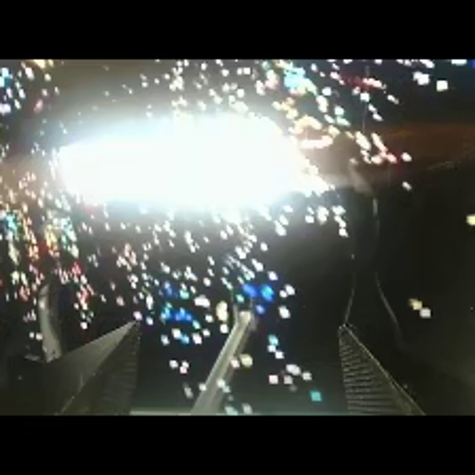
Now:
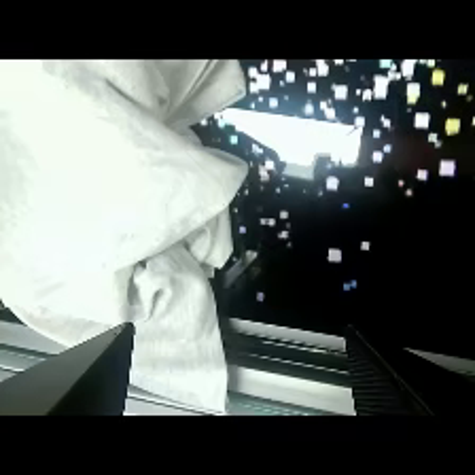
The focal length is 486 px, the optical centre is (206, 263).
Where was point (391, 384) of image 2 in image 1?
on the gripper
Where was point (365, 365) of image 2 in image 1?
on the gripper
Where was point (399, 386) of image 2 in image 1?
on the gripper
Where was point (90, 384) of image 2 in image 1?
on the gripper
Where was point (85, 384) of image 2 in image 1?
on the gripper
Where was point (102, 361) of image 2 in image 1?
on the gripper
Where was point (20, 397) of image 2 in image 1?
on the gripper
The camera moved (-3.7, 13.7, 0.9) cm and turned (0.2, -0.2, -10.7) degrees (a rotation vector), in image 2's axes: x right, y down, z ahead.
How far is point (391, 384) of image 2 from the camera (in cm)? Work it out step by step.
Same point in image 1: it moves with the camera, so can't triangulate
Estimated depth ≈ 12.8 cm
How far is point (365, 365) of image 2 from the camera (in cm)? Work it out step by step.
Same point in image 1: it moves with the camera, so can't triangulate
Estimated depth ≈ 14.5 cm
